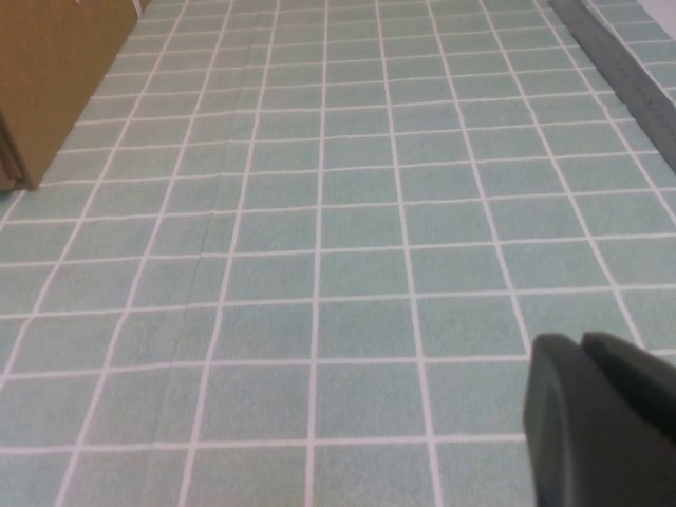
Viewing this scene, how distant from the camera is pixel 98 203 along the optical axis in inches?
15.40

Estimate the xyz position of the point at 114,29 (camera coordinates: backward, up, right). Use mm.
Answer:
(-554, 200, -185)

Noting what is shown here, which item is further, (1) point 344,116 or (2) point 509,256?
(1) point 344,116

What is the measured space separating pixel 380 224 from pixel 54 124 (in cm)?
24.1

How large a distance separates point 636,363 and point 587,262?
244mm

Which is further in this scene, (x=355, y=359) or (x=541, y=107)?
(x=541, y=107)

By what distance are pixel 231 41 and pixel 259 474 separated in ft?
1.397

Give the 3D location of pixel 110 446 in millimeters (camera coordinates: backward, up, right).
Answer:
(-260, -75, -89)

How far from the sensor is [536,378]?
0.363 ft

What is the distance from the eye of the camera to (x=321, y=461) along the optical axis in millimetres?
248

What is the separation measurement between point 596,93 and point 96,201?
0.343 m

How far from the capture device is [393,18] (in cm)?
57.7

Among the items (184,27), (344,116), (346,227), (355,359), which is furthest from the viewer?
(184,27)

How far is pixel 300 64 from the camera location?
519 mm

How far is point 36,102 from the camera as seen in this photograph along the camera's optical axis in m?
0.411

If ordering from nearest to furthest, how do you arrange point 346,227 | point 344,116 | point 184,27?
point 346,227 → point 344,116 → point 184,27

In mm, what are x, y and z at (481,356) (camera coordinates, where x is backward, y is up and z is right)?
(-282, -42, 67)

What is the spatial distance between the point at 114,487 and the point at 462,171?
25.9 centimetres

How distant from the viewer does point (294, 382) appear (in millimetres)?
277

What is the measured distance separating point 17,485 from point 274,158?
0.793ft

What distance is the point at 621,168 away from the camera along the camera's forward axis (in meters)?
0.381

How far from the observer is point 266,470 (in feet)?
0.809

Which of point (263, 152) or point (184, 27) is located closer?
point (263, 152)
